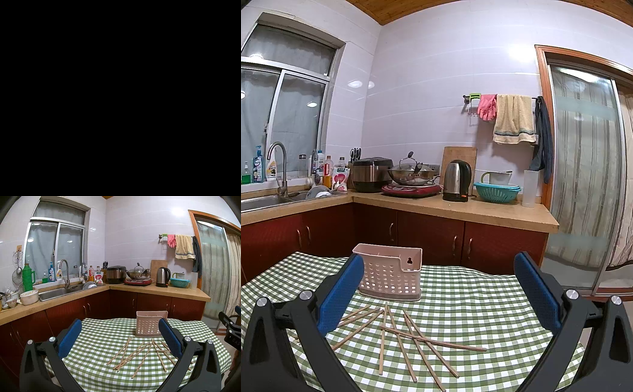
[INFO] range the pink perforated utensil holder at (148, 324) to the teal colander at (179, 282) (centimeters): 77.8
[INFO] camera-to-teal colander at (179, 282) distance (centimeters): 93.0
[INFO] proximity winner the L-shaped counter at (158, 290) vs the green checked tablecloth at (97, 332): green checked tablecloth
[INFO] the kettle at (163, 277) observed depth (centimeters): 96.2
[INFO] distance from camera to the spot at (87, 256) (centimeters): 142.7
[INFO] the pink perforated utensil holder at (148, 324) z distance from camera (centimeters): 46.3
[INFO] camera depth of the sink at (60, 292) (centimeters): 80.0
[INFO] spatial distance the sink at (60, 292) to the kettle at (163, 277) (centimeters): 111.2
